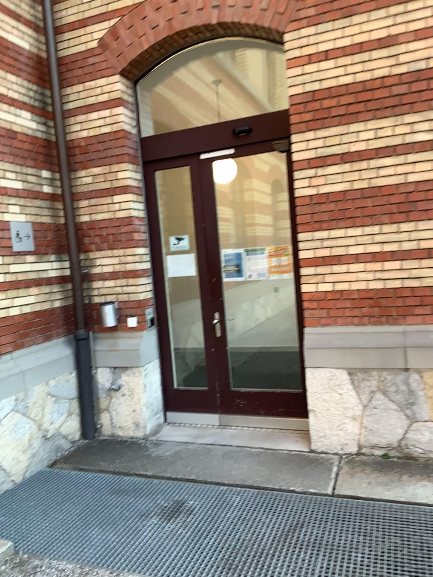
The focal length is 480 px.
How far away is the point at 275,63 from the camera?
16.2 ft

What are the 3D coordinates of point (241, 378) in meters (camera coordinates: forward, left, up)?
(4.50, -0.24, -0.91)

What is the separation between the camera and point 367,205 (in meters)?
3.66

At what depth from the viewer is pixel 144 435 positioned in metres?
4.46

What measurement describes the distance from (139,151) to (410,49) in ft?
7.97

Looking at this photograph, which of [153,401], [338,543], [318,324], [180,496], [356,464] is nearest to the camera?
[338,543]

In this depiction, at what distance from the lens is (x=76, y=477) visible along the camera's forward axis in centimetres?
375

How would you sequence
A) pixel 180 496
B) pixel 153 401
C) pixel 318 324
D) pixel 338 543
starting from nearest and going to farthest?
pixel 338 543
pixel 180 496
pixel 318 324
pixel 153 401

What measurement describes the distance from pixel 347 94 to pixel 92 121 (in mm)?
2294

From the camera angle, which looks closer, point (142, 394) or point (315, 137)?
point (315, 137)

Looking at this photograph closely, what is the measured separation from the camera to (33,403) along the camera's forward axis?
4016 mm

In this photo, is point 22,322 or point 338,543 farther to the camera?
point 22,322

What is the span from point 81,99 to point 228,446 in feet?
11.2

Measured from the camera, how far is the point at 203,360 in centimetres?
462

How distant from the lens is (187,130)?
14.9ft

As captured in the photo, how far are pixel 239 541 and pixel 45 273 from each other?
2.80m

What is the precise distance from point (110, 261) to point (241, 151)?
158 cm

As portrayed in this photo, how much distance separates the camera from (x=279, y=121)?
13.4 feet

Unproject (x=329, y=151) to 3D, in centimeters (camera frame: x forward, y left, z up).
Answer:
(373, -89, 102)

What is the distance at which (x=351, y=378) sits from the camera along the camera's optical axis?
373 centimetres

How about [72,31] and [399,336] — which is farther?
[72,31]

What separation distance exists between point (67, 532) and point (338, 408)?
2128 millimetres

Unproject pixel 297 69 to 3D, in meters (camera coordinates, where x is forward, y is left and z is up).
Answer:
(3.76, -0.65, 1.67)
